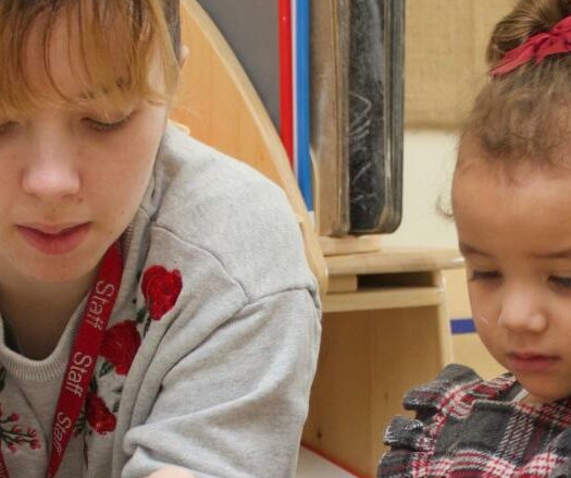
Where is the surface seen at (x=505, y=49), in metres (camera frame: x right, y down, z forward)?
(0.20, -0.18, 1.56)

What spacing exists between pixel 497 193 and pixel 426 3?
1665 mm

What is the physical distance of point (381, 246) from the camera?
7.60 ft

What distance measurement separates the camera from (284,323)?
142cm

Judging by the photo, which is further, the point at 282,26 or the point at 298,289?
the point at 282,26

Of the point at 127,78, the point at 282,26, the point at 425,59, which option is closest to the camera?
the point at 127,78

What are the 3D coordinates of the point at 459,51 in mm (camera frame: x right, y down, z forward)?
(311, -333, 3006)

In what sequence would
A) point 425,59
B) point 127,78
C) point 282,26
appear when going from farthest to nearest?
point 425,59
point 282,26
point 127,78

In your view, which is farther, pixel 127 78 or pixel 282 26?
pixel 282 26

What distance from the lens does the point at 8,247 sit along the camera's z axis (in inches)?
52.9

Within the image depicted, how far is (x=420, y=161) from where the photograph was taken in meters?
2.99

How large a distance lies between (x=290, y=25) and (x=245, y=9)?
8 centimetres

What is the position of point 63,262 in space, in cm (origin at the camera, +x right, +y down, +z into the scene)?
(-18, 2, 134)

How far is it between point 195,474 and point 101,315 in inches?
7.4

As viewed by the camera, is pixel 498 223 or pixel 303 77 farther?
pixel 303 77

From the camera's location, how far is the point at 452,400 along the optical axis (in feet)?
4.86

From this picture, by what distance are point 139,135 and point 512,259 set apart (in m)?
0.31

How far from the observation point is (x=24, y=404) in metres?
1.44

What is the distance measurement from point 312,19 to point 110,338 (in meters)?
0.83

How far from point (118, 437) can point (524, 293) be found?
14.7 inches

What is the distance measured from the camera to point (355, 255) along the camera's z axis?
215cm

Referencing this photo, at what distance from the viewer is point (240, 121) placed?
7.07 ft

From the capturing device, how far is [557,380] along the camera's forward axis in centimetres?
135
